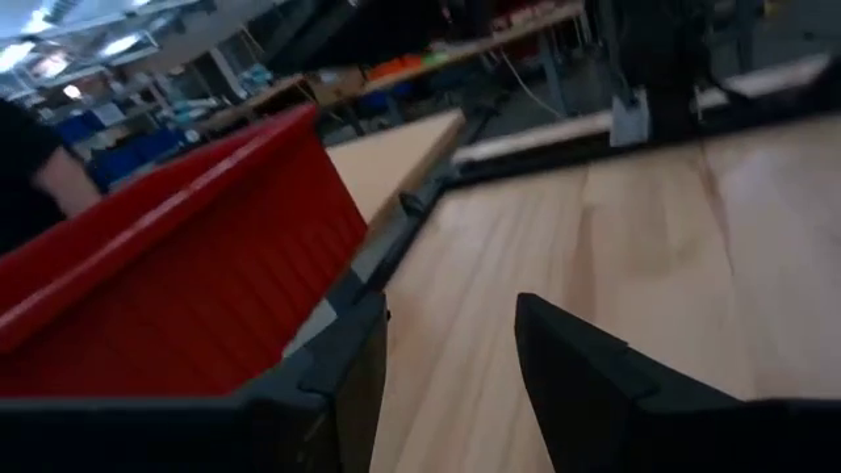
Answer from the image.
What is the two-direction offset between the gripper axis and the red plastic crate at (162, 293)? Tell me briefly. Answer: It's 23.6 cm to the left and 11.2 cm down.
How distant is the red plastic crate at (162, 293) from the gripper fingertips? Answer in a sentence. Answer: The separation between the fingertips and the red plastic crate measures 34.7 cm.
